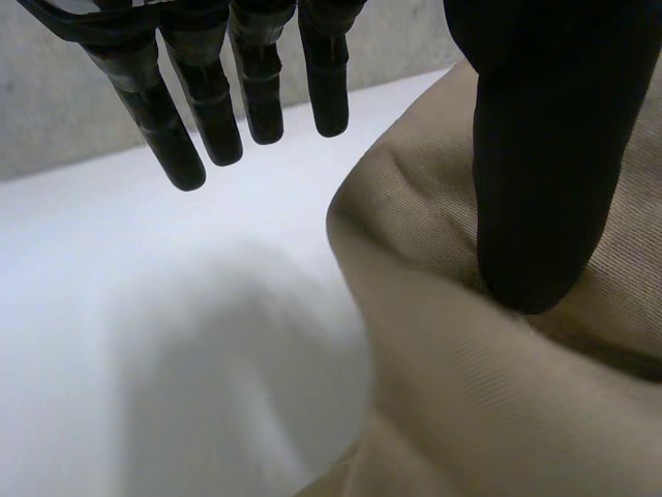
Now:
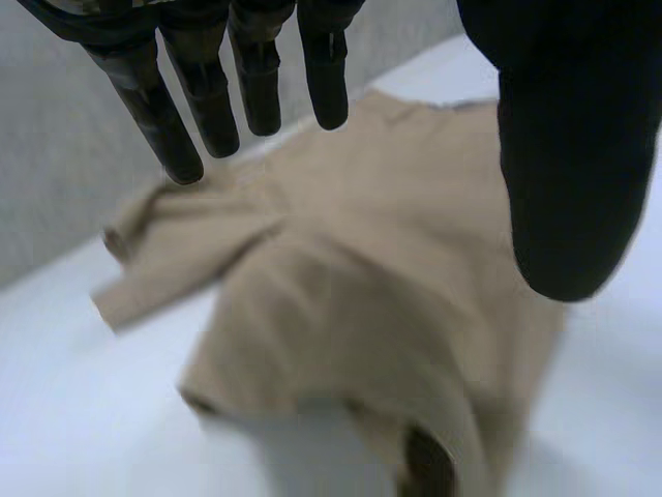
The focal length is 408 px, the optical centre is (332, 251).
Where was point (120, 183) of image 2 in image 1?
[98, 94]
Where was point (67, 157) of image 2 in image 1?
[31, 36]
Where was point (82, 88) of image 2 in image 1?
out of view
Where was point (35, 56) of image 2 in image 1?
out of view
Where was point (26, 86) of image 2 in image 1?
out of view
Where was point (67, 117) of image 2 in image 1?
out of view
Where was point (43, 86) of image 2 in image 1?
out of view
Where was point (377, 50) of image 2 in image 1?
[431, 32]
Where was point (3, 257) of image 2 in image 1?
out of view
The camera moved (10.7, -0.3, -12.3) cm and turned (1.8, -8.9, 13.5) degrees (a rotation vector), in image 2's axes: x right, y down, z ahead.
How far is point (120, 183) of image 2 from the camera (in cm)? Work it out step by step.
Match in image 1: (98, 94)
Lens distortion: small
With the camera's turn undone = (98, 94) rotated by (-1.8, 8.9, -13.5) degrees = (152, 166)
Parallax in x = 152 - 120 = 32 px
Pixels from centre = 152 - 332 = -180 px
Depth = (focal length · move right - pixels from centre · move ahead) / parallax = (408 · 10.7 - (-180) · (-12.3)) / 32 = (4365.6 - 2214) / 32 = 2151.6 / 32 = 67.2 cm
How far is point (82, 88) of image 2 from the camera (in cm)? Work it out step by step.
Match in image 1: out of view, so can't triangulate
Estimated depth ≈ 62.2 cm
